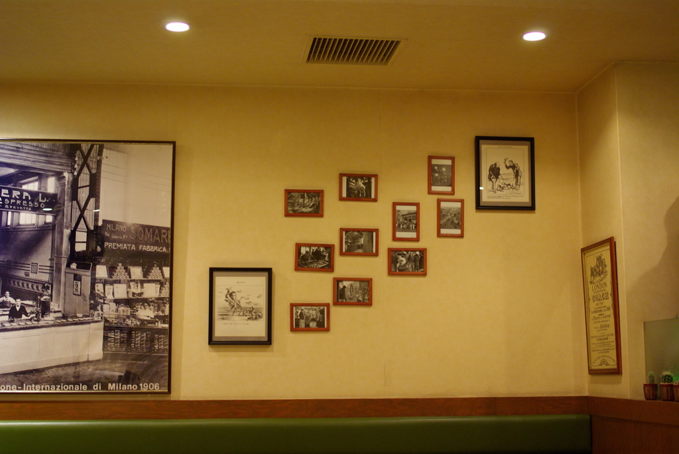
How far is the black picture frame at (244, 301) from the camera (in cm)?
429.1
